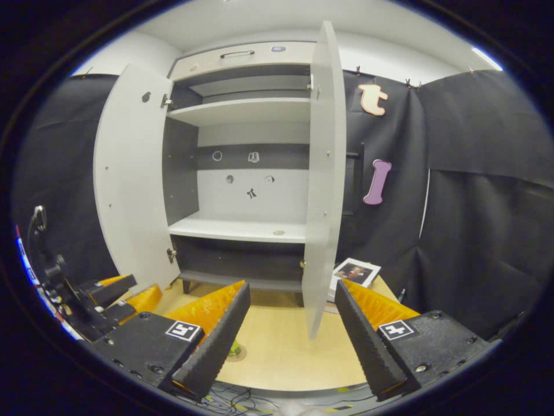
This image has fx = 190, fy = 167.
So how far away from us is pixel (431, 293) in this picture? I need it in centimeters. I'd estimate 70 cm.
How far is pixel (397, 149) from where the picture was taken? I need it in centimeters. Maybe 78 cm.
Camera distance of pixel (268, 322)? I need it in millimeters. Around 508 mm.
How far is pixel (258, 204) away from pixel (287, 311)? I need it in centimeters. Approximately 46 cm.
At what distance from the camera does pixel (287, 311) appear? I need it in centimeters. 56 cm.
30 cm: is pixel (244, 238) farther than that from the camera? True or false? True.
